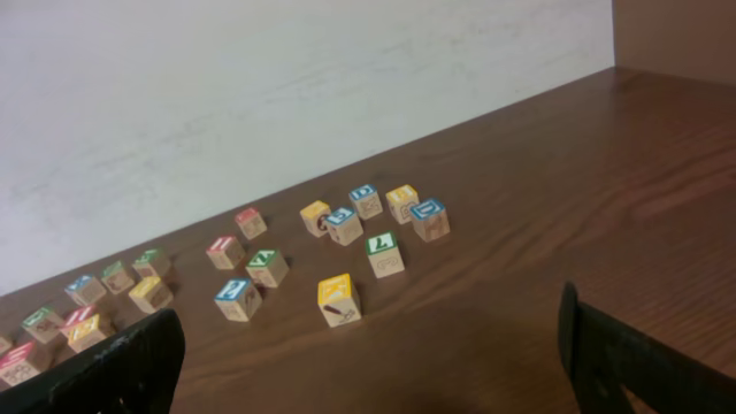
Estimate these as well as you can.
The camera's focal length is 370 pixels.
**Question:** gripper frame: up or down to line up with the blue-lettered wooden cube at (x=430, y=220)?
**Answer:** down

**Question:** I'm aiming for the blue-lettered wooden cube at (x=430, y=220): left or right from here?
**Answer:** right

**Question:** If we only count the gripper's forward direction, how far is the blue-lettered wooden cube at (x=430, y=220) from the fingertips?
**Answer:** 273 millimeters

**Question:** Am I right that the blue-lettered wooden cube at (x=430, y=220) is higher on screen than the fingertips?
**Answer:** yes

